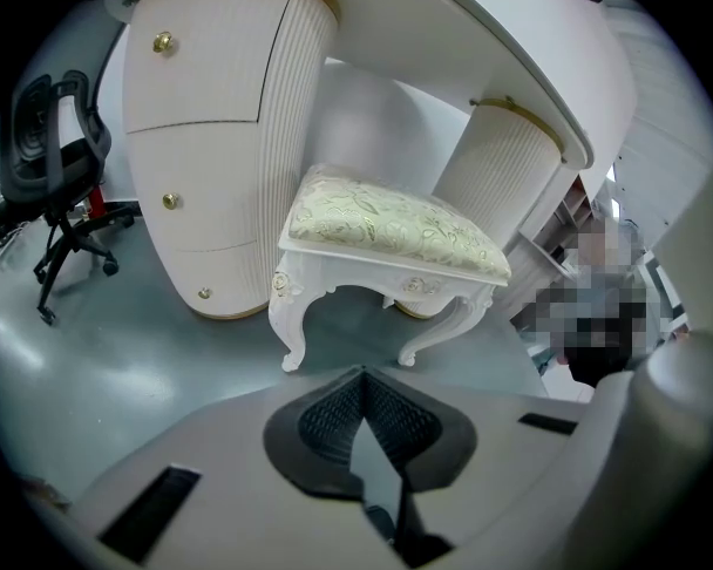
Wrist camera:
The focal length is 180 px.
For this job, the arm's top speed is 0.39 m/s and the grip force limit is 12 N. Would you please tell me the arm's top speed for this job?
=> 0.39 m/s
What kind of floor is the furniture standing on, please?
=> A shiny grey-green floor
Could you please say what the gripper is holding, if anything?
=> Nothing
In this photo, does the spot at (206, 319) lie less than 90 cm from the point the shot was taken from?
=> yes
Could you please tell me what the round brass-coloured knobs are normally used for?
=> They are used for pulling the drawers open.
